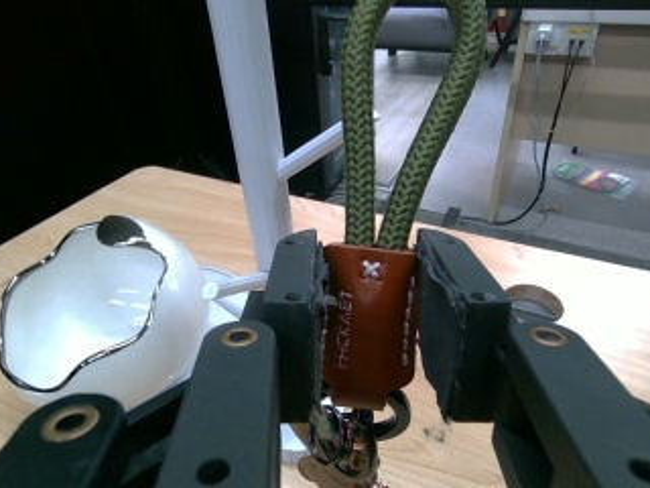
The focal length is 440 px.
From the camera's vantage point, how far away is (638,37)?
1077mm

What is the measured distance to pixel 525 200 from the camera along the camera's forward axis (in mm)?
1674

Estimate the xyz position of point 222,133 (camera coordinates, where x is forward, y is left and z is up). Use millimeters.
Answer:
(1623, 375, 407)

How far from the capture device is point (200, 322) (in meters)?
0.296

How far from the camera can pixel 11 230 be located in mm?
1154

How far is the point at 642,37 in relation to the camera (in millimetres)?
1074

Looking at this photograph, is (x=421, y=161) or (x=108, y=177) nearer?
(x=421, y=161)

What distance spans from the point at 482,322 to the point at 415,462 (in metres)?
0.235

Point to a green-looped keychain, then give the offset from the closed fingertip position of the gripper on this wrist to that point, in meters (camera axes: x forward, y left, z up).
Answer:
(368, 314), offset (-0.020, 0.002, -0.008)

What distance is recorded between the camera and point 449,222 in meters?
1.599

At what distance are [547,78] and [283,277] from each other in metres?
1.362

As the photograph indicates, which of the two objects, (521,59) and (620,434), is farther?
(521,59)

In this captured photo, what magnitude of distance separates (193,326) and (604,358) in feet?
0.971

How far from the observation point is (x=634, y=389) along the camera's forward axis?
30.0 centimetres

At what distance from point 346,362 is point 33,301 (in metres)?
0.309

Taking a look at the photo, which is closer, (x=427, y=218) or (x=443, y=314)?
(x=443, y=314)

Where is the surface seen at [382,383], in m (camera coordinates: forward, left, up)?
(0.094, -0.012, -0.030)

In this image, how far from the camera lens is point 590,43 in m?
1.114
